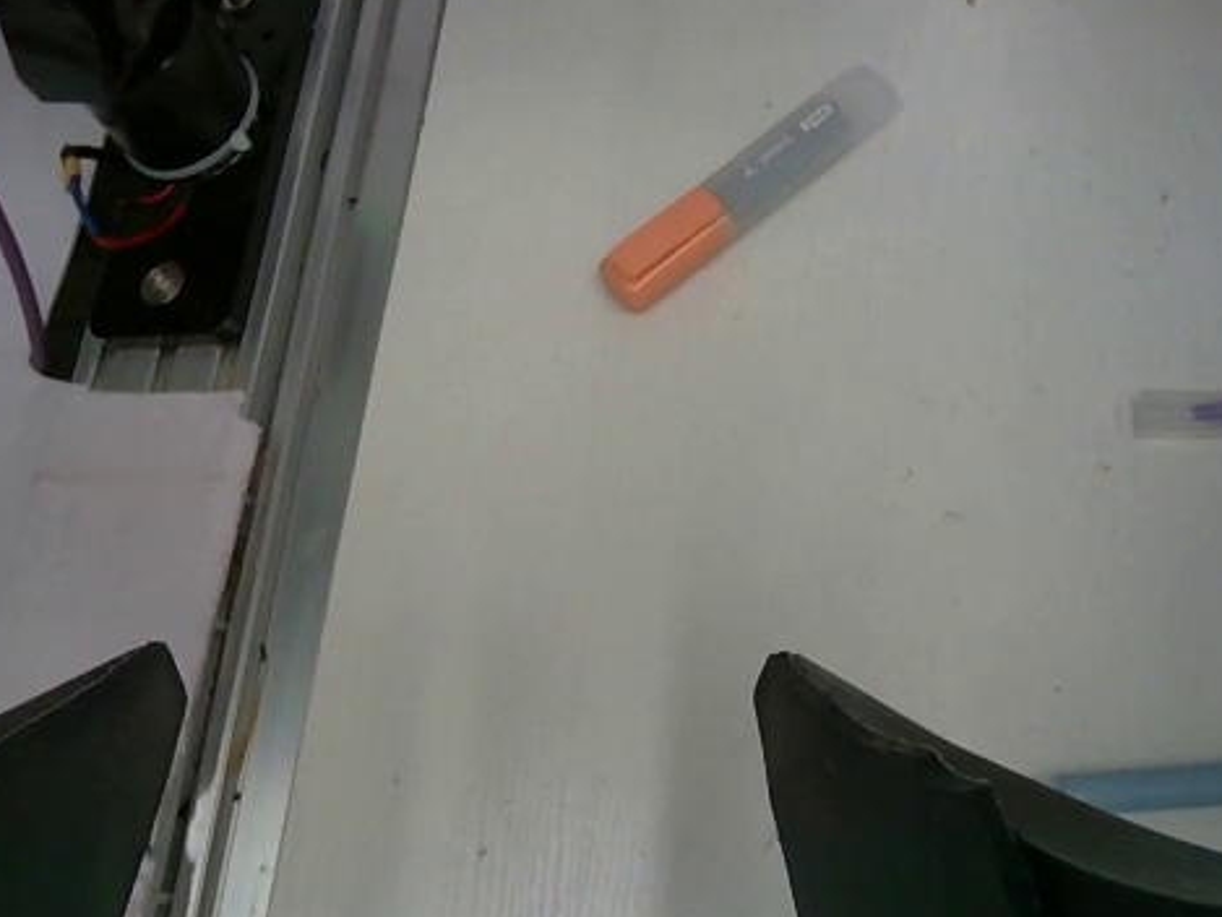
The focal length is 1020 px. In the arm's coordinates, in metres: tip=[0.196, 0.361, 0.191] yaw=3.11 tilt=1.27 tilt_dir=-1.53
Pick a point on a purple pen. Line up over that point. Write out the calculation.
Purple pen: pixel (1165, 412)
Going straight down, the gripper lands at: (631, 825)
Offset right in the image ≈ 0.163 m
Offset up in the image ≈ 0.110 m
Image right, in the arm's axes = (cos(yaw), sin(yaw)) = (cos(3.11), sin(3.11)) = (-1.000, 0.032)
Image up, in the arm's axes = (-sin(yaw), cos(yaw)) = (-0.032, -1.000)
Move = offset right * image right + offset up * image up = 0.163 * (-1.000, 0.032) + 0.110 * (-0.032, -1.000) = (-0.167, -0.105) m
Goal = tip + move = (0.196, 0.361) + (-0.167, -0.105) = (0.029, 0.256) m
Distance to move = sqrt((-0.167)^2 + (-0.105)^2) = 0.197 m
Already lined up (within 0.02 m)? 0.197 >= 0.02, so no
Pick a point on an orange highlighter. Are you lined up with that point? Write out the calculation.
Orange highlighter: pixel (858, 105)
Going straight down, the gripper lands at: (631, 825)
Offset right in the image ≈ 0.092 m
Offset up in the image ≈ 0.241 m
Image right, in the arm's axes = (cos(yaw), sin(yaw)) = (cos(3.11), sin(3.11)) = (-1.000, 0.032)
Image up, in the arm's axes = (-sin(yaw), cos(yaw)) = (-0.032, -1.000)
Move = offset right * image right + offset up * image up = 0.092 * (-1.000, 0.032) + 0.241 * (-0.032, -1.000) = (-0.100, -0.238) m
Goal = tip + move = (0.196, 0.361) + (-0.100, -0.238) = (0.096, 0.123) m
Distance to move = sqrt((-0.100)^2 + (-0.238)^2) = 0.258 m
Lined up (within 0.02 m)? 0.258 >= 0.02, so no
